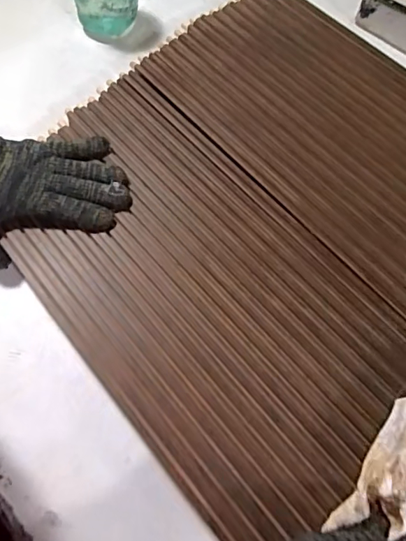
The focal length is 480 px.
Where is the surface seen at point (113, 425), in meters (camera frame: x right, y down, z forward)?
(-0.082, 0.129, 0.458)

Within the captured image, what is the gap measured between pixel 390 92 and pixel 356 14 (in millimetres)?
197

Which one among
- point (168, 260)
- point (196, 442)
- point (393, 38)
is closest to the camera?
point (196, 442)

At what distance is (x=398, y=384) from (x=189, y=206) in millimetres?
234

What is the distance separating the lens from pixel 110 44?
604 mm

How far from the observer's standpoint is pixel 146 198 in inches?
18.73

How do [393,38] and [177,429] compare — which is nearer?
[177,429]

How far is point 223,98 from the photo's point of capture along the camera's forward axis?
522 mm

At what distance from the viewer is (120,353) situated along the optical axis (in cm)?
43.1

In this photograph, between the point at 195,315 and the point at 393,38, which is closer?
the point at 195,315

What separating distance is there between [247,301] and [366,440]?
0.446ft

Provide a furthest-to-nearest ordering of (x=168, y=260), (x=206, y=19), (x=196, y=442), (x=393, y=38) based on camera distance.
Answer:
1. (x=393, y=38)
2. (x=206, y=19)
3. (x=168, y=260)
4. (x=196, y=442)

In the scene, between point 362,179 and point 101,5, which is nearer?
point 362,179

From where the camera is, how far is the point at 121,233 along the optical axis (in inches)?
18.19

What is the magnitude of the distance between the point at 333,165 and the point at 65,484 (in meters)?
0.387

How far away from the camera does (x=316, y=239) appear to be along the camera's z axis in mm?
473

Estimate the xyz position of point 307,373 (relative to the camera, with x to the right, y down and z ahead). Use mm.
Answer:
(84, 79, 435)

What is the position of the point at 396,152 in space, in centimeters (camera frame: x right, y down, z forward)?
(20.5, -13.0, 50.7)

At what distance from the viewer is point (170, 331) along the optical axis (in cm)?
44.0

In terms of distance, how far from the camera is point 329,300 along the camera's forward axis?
45.7cm

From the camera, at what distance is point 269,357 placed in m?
0.438

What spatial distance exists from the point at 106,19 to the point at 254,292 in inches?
17.02

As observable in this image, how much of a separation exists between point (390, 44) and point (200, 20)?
27.4 centimetres
